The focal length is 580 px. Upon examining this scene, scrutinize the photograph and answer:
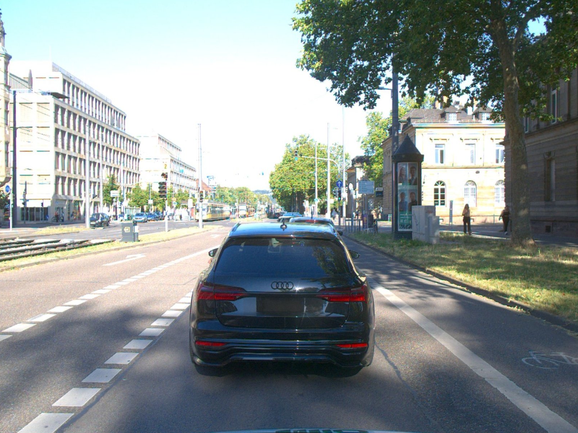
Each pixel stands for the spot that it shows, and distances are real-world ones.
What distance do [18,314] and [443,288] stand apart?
8460 mm

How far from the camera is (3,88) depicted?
53.1 metres

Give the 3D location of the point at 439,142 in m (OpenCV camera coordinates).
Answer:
(16.55, -7.76, 63.86)

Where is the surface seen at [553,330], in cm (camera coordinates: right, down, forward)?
(362, 149, 798)

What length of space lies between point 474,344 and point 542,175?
1069 inches

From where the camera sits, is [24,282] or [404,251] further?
[404,251]

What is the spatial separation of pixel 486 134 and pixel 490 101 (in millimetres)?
41252

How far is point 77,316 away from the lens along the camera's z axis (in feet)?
28.4

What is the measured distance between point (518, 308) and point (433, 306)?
1.39 metres

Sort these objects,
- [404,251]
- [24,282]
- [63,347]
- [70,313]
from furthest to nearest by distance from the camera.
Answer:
[404,251] > [24,282] > [70,313] > [63,347]

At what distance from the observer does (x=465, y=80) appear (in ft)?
65.2

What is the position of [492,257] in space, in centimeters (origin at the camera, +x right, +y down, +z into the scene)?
(624, 119, 1784)

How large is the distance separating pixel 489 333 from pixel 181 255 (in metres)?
14.7

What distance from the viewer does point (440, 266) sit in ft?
51.8

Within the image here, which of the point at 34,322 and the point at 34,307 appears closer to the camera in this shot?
the point at 34,322

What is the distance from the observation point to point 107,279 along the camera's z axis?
43.2 ft

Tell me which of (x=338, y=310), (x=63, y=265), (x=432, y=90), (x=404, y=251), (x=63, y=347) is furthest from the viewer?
(x=432, y=90)

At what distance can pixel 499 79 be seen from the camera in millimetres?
22743

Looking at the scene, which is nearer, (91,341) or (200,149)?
(91,341)

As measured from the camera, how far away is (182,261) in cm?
1865

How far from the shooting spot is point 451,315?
9.05 meters

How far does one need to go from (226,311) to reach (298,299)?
65 cm

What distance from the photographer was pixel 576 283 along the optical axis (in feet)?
37.3
